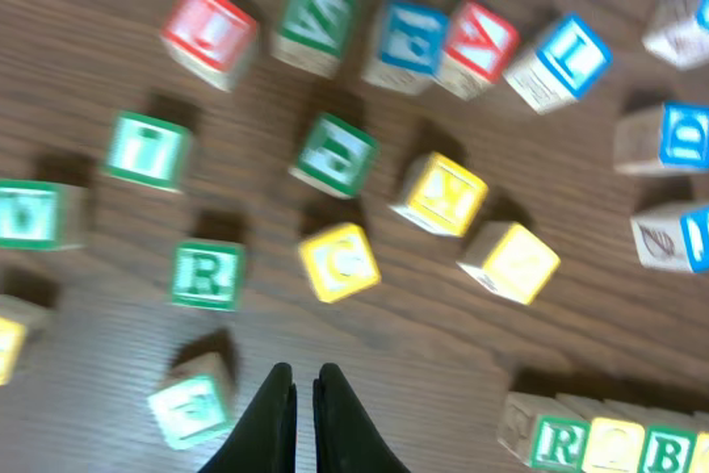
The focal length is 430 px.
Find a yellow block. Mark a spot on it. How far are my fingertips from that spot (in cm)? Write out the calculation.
Where the fingertips would meet: at (297, 388), depth ≈ 9.5 cm
Yellow block: at (338, 256), depth ≈ 20.1 cm
Ahead = object depth - fingertip depth = 20.1 - 9.5 = 10.6 cm
Right of the fingertips ≈ 1.8 cm
Down from the fingertips ≈ -2.4 cm
Straight-line distance = √(ahead² + right² + down²) = √(10.6² + 1.8² + (-2.4)²) = 11.0 cm
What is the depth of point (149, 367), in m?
0.23
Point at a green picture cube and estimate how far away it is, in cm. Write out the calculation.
Location: (334, 163)
Edges: (307, 142), (367, 174)
Size in the image = √((367 - 307)² + (174 - 142)²) = 68 px
Physical size ≈ 3.2 cm
Depth = focal length · physical size / size in the image = 430 · 3.2 / 68 = 20.2 cm
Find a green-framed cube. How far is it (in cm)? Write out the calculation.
Location: (33, 214)
Edges: (33, 248), (37, 181)
Size in the image = √((37 - 33)² + (248 - 181)²) = 67 px
Physical size ≈ 3.0 cm
Depth = focal length · physical size / size in the image = 430 · 3.0 / 67 = 19.3 cm
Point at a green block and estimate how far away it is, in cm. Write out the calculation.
Location: (206, 287)
Edges: (203, 308), (212, 240)
Size in the image = √((212 - 203)² + (308 - 240)²) = 69 px
Physical size ≈ 3.1 cm
Depth = focal length · physical size / size in the image = 430 · 3.1 / 69 = 19.3 cm
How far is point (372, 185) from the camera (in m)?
0.23
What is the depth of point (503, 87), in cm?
23.7
